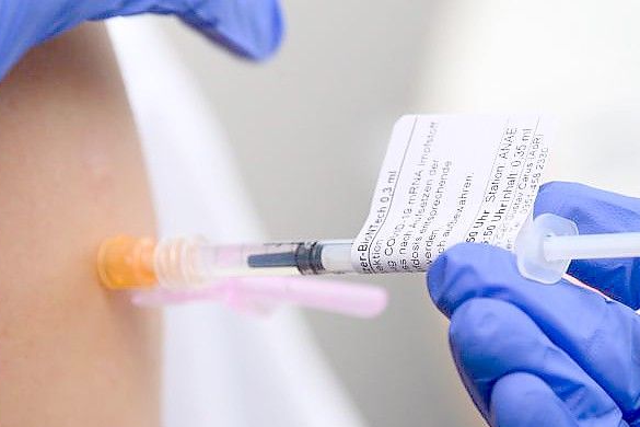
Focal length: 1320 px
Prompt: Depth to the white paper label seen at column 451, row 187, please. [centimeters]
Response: about 24.7 cm

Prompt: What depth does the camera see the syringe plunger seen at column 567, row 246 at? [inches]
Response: about 9.3 in

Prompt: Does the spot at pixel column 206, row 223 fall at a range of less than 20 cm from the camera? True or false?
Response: false

